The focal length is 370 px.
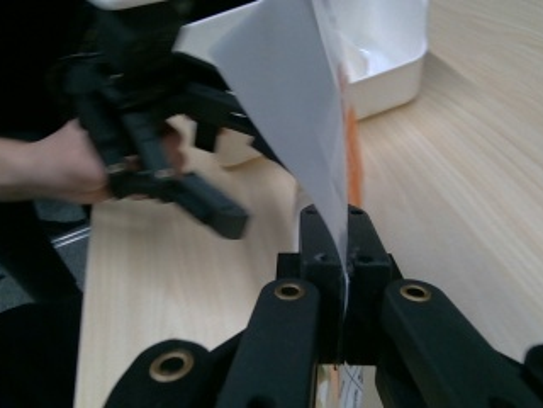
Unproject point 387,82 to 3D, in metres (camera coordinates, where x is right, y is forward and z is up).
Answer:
(0.105, 0.325, 0.109)

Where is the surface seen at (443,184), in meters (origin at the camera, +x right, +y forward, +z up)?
(0.136, 0.283, 0.015)

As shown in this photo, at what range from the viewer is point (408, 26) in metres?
0.349

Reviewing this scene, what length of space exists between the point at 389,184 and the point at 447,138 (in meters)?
0.073

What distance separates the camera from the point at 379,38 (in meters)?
0.409

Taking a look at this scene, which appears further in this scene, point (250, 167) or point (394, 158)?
point (250, 167)

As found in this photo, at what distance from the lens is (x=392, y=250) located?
25.7cm

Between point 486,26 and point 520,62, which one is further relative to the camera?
point 486,26

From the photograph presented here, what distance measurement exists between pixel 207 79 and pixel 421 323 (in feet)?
0.718

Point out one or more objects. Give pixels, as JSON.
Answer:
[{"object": "bag", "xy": [299, 102]}]

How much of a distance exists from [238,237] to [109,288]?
164 millimetres

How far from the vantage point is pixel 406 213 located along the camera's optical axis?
0.902 ft

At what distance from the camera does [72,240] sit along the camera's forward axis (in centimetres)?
136.2

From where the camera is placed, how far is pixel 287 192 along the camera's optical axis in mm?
323

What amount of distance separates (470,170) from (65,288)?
530mm

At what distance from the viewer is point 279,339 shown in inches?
2.40

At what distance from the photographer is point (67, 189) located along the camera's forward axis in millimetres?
285

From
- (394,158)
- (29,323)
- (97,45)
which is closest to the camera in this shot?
(97,45)
